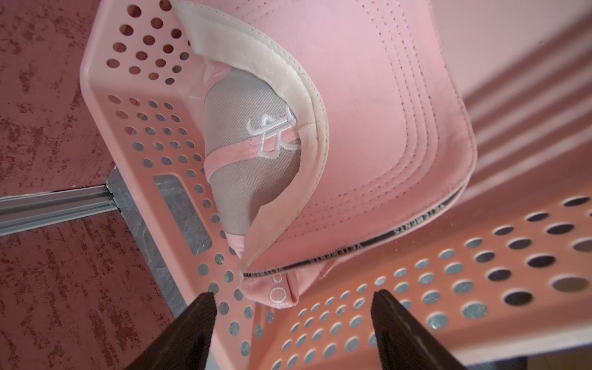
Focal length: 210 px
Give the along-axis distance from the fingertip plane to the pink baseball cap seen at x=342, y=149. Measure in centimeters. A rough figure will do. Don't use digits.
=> seven centimetres
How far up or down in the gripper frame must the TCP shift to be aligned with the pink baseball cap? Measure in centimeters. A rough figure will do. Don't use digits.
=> up by five centimetres
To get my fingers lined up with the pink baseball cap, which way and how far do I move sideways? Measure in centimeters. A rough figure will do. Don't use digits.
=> right by three centimetres
